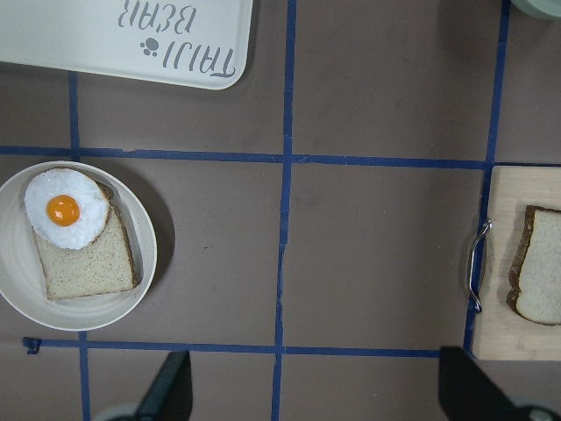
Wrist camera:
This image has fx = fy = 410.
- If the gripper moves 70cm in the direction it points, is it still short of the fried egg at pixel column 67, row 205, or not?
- no
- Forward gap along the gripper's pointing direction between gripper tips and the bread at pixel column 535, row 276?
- In the pointing direction, the distance still to close between the jaws and the bread at pixel column 535, row 276 is 31.1cm.
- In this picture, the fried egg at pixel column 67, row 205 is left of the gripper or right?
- To center on the fried egg at pixel column 67, row 205, the arm must translate left.
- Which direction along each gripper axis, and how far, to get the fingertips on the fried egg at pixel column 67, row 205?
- The hand-frame displacement from the fingertips to the fried egg at pixel column 67, row 205 is 25.1cm to the left, 3.1cm up and 29.4cm forward.
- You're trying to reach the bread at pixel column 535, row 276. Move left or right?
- To line up with the bread at pixel column 535, row 276, the gripper must shift right.
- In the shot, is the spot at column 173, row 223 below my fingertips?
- No.
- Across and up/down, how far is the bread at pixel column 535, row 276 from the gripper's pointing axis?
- The sideways and vertical offset from the gripper's axis to the bread at pixel column 535, row 276 is 28.2cm to the right and 5.4cm down.
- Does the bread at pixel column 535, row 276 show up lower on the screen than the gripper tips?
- No.
